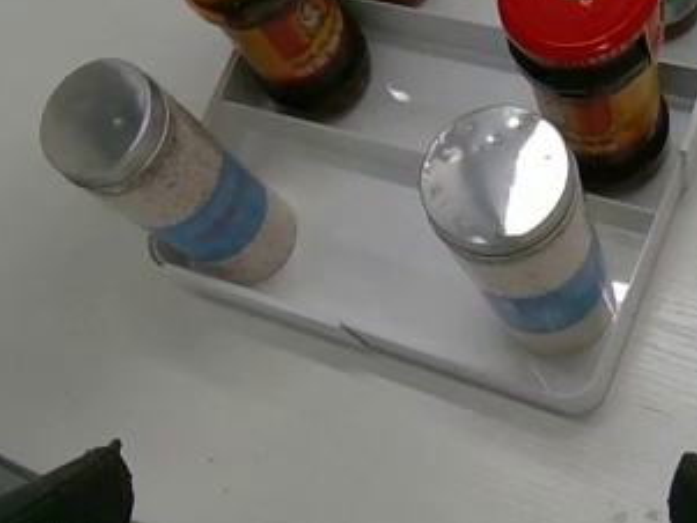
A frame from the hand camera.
**Question:** Next, the distance between point (216, 315) and the tray seen at (390, 297). Write "none" for anything that's not in the picture.
**Answer:** In the real scene, point (216, 315) and the tray seen at (390, 297) are separated by 10.9 centimeters, point to point.

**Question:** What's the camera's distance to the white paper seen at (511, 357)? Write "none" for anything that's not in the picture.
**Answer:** none

**Question:** How far is point (436, 17) from where the picture was taken?
**Answer:** The camera is separated from point (436, 17) by 52.7 centimeters.

